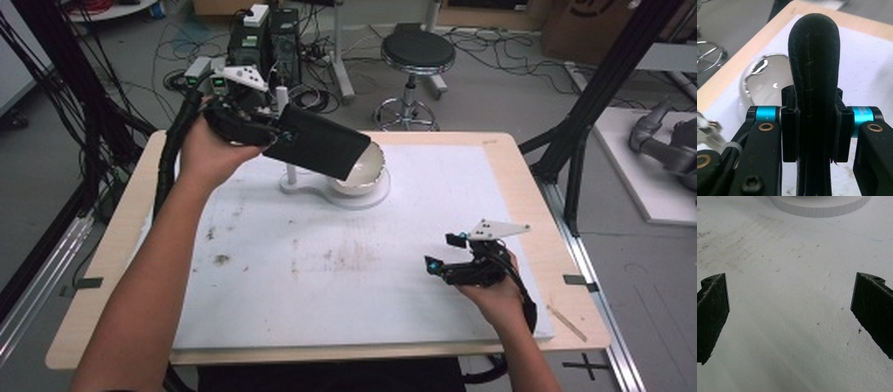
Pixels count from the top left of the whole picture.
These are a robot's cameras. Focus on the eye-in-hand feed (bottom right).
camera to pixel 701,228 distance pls Its depth is about 0.252 m.
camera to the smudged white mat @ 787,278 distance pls Its depth is about 0.193 m.
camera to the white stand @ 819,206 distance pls Its depth is about 0.252 m.
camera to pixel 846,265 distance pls Its depth is about 0.203 m.
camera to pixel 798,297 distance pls Its depth is about 0.178 m.
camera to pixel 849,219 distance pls Its depth is about 0.254 m.
